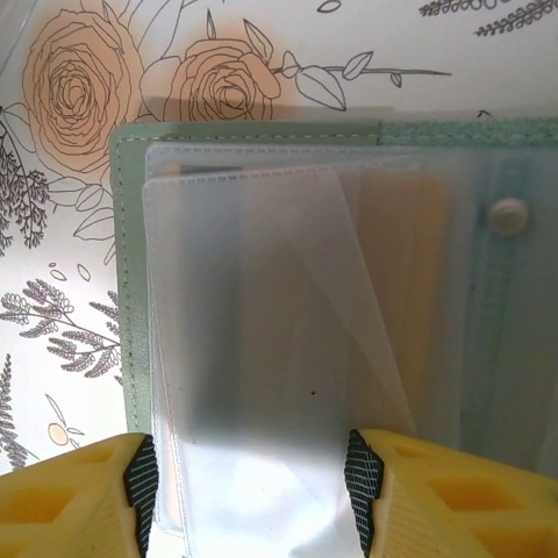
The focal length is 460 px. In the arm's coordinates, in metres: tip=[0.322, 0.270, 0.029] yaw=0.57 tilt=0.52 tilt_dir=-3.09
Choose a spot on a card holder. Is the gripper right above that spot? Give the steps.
Card holder: pixel (134, 291)
Spot straight below the gripper: (266, 436)
Offset right in the picture ≈ -0.040 m
Offset up in the picture ≈ 0.028 m
Picture right, in the arm's axes = (cos(yaw), sin(yaw)) = (cos(0.57), sin(0.57)) = (0.842, 0.540)
Picture up, in the arm's axes = (-sin(yaw), cos(yaw)) = (-0.540, 0.842)
Move = offset right * picture right + offset up * picture up = -0.040 * (0.842, 0.540) + 0.028 * (-0.540, 0.842) = (-0.049, 0.002) m
New position = tip + move = (0.322, 0.270) + (-0.049, 0.002) = (0.273, 0.272) m
Distance to move = sqrt((-0.049)^2 + 0.002^2) = 0.049 m
Lined up (within 0.02 m)? 0.049 >= 0.02, so no
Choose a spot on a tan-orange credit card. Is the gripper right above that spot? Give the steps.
Tan-orange credit card: pixel (401, 250)
Spot straight below the gripper: (266, 436)
Offset right in the picture ≈ 0.026 m
Offset up in the picture ≈ 0.041 m
Picture right, in the arm's axes = (cos(yaw), sin(yaw)) = (cos(0.57), sin(0.57)) = (0.842, 0.540)
Picture up, in the arm's axes = (-sin(yaw), cos(yaw)) = (-0.540, 0.842)
Move = offset right * picture right + offset up * picture up = 0.026 * (0.842, 0.540) + 0.041 * (-0.540, 0.842) = (0.000, 0.049) m
New position = tip + move = (0.322, 0.270) + (0.000, 0.049) = (0.322, 0.319) m
Distance to move = sqrt(0.000^2 + 0.049^2) = 0.049 m
Lined up (within 0.02 m)? 0.049 >= 0.02, so no
